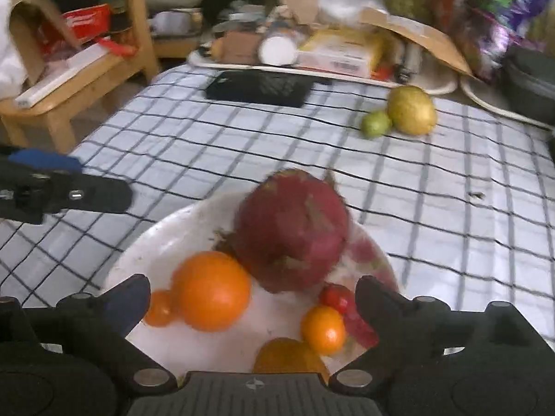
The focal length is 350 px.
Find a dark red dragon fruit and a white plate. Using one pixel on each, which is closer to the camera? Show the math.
Dark red dragon fruit: pixel (293, 228), depth ≈ 18.9 cm
White plate: pixel (148, 244), depth ≈ 25.4 cm
Depths: 18.9 < 25.4
Closer to the camera: dark red dragon fruit
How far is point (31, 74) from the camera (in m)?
0.65
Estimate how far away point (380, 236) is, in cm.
26.6
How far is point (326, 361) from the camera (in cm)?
19.5
